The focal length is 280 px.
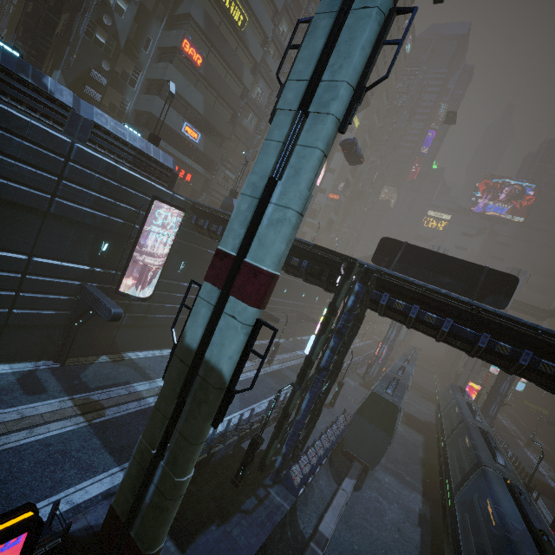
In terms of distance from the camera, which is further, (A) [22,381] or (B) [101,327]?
(B) [101,327]

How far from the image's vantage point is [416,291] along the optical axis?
40.0ft

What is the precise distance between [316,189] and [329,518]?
2017 inches

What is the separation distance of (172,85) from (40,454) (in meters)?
21.8

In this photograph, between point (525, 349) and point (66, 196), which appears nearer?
point (525, 349)

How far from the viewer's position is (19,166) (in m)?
12.1

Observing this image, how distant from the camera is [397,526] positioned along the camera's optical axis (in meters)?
16.5

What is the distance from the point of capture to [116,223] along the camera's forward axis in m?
16.2

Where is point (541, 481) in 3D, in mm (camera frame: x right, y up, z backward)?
(28324, -21906, -29766)

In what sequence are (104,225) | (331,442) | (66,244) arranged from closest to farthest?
(66,244), (104,225), (331,442)

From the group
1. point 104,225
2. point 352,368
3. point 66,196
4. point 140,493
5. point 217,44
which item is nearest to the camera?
point 140,493

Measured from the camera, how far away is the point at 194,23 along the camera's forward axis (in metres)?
24.9

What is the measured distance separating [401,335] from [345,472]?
46684mm

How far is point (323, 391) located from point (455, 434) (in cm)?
1574

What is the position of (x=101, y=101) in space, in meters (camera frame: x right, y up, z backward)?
(-14.36, 14.29, -22.58)

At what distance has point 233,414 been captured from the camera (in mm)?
18562

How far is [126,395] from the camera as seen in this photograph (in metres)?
15.9

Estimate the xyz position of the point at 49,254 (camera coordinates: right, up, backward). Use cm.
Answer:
(-1178, 119, -1436)

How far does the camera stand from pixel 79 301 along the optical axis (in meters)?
15.8

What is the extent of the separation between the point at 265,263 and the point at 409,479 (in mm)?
24035

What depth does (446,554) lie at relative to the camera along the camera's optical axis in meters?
14.2

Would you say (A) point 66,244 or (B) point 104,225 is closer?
(A) point 66,244

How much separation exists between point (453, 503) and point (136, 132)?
95.0 feet
